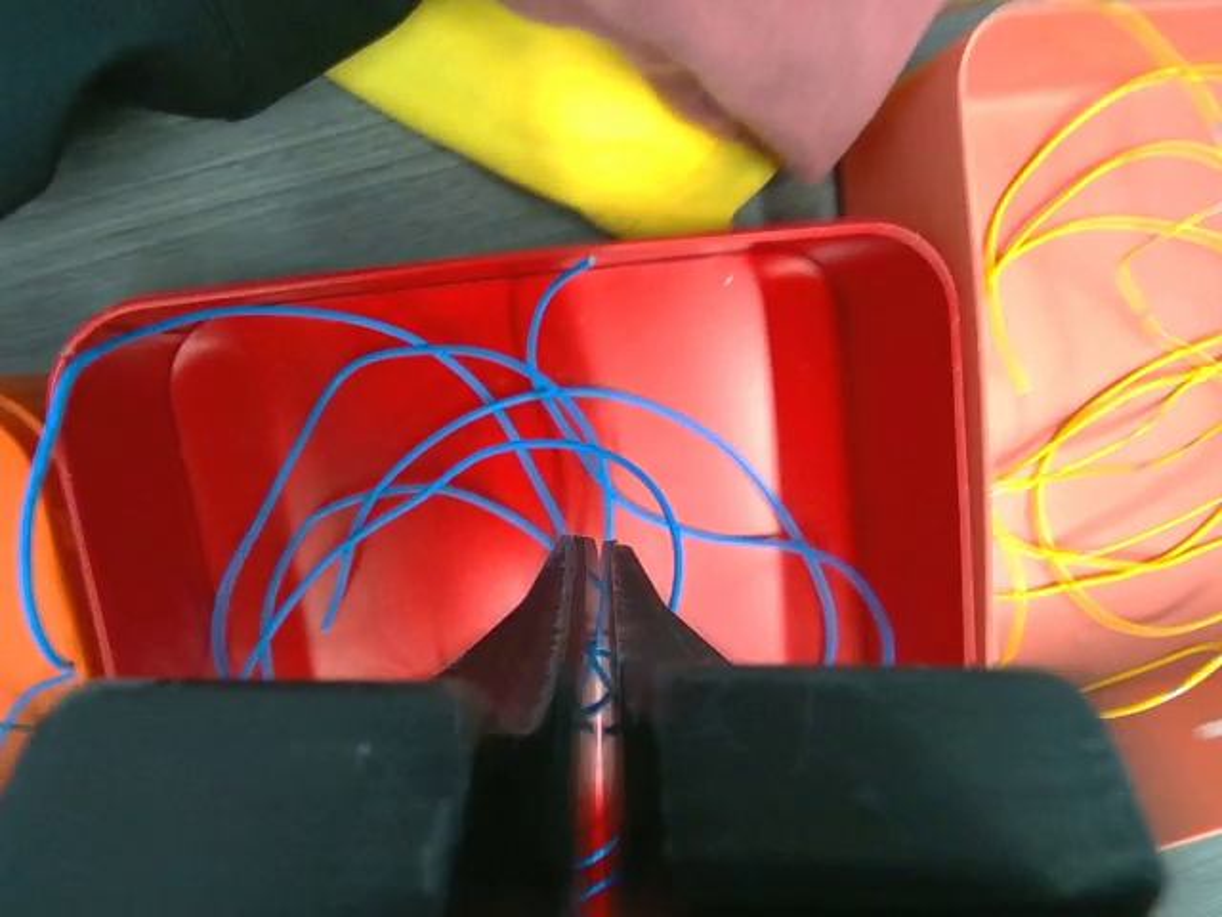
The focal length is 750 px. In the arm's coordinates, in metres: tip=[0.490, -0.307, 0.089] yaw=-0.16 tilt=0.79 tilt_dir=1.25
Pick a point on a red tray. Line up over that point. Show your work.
Red tray: at (804, 339)
Where the gripper would land: (563, 506)
Gap right in the picture ≈ 0.068 m
Gap up in the picture ≈ 0.047 m
Picture right, in the arm's axes = (cos(yaw), sin(yaw)) = (cos(-0.16), sin(-0.16)) = (0.987, -0.159)
Picture up, in the arm's axes = (-sin(yaw), cos(yaw)) = (0.159, 0.987)
Move = gap right · picture right + gap up · picture up = 0.068 · (0.987, -0.159) + 0.047 · (0.159, 0.987) = (0.075, 0.036) m
New position = tip + move = (0.490, -0.307) + (0.075, 0.036) = (0.565, -0.271) m
Distance to move = √(0.075² + 0.036²) = 0.083 m
Lined up already (within 0.02 m)? 0.083 ≥ 0.02, so no
